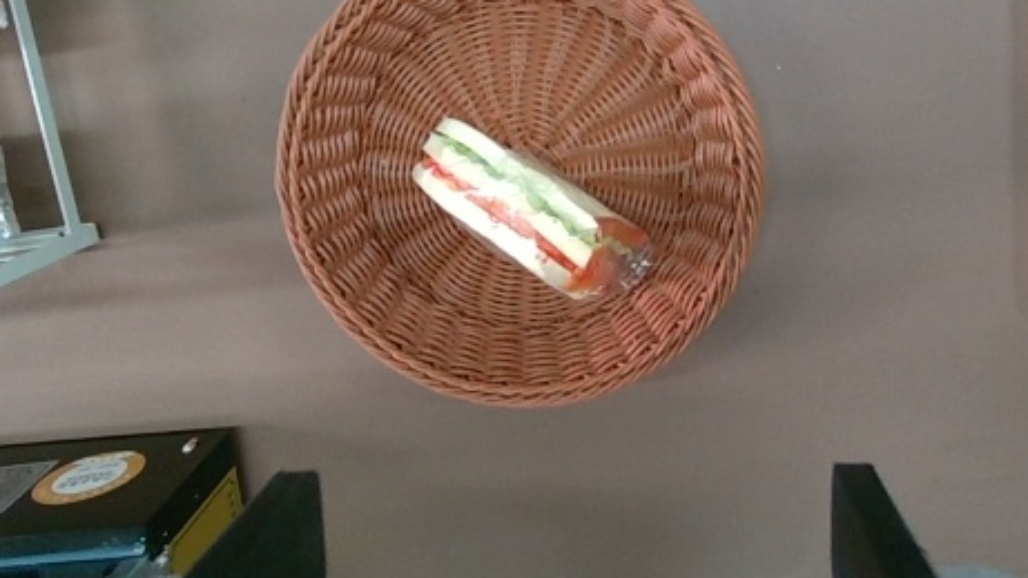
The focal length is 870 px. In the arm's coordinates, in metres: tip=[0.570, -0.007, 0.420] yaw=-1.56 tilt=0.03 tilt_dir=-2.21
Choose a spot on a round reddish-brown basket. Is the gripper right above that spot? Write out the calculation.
Round reddish-brown basket: pixel (538, 27)
Going straight down, the gripper lands at: (598, 129)
Gap right in the picture: about -0.036 m
Gap up in the picture: about 0.065 m
Picture right, in the arm's axes = (cos(yaw), sin(yaw)) = (cos(-1.56), sin(-1.56)) = (0.011, -1.000)
Picture up, in the arm's axes = (-sin(yaw), cos(yaw)) = (1.000, 0.011)
Move = gap right * picture right + gap up * picture up = -0.036 * (0.011, -1.000) + 0.065 * (1.000, 0.011) = (0.065, 0.037) m
Target = tip + move = (0.570, -0.007) + (0.065, 0.037) = (0.635, 0.030) m
Length of the move = sqrt(0.065^2 + 0.037^2) = 0.075 m
Lined up (within 0.02 m)? 0.075 >= 0.02, so no
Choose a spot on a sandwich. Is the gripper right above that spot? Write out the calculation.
Sandwich: pixel (529, 210)
Going straight down, the gripper lands at: (598, 129)
Gap right in the picture: about -0.038 m
Gap up in the picture: about -0.034 m
Picture right, in the arm's axes = (cos(yaw), sin(yaw)) = (cos(-1.56), sin(-1.56)) = (0.011, -1.000)
Picture up, in the arm's axes = (-sin(yaw), cos(yaw)) = (1.000, 0.011)
Move = gap right * picture right + gap up * picture up = -0.038 * (0.011, -1.000) + (-0.034) * (1.000, 0.011) = (-0.034, 0.038) m
Target = tip + move = (0.570, -0.007) + (-0.034, 0.038) = (0.536, 0.031) m
Length of the move = sqrt((-0.034)^2 + 0.038^2) = 0.051 m
Lined up (within 0.02 m)? 0.051 >= 0.02, so no
